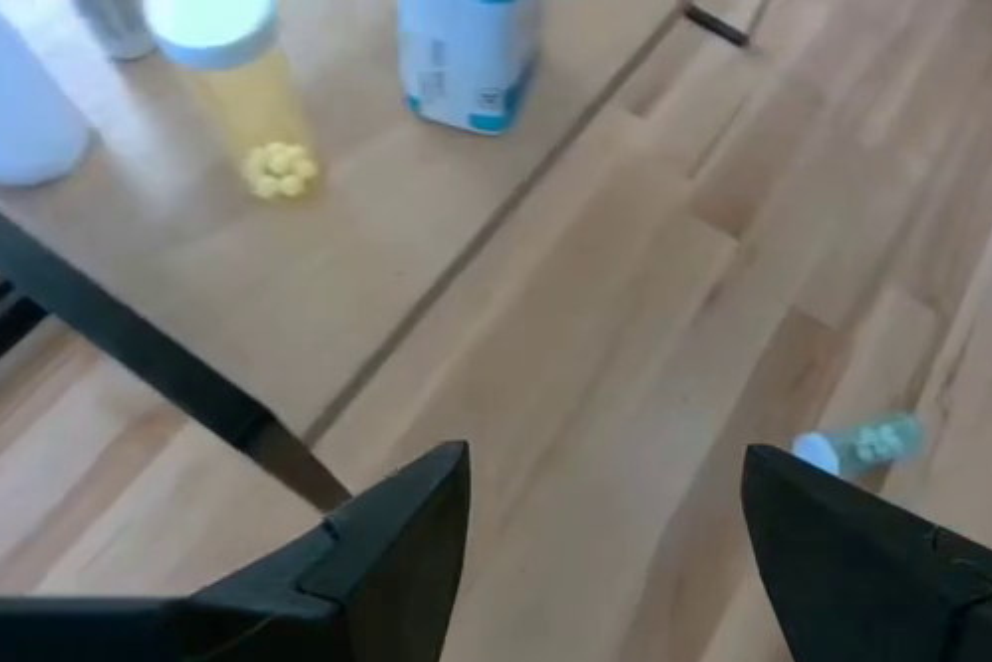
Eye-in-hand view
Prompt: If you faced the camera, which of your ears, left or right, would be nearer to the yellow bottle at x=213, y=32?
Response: right

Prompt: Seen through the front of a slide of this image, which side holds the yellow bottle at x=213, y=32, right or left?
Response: left

